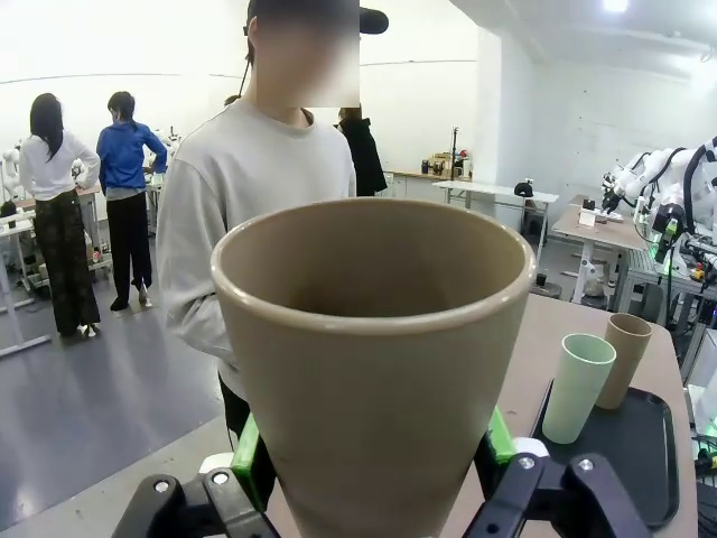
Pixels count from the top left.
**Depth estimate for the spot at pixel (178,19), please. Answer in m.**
4.91

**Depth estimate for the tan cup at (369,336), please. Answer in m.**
0.06

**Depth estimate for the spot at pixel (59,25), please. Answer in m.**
3.51

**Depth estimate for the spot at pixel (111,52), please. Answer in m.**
4.28

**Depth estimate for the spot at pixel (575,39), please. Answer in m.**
3.49

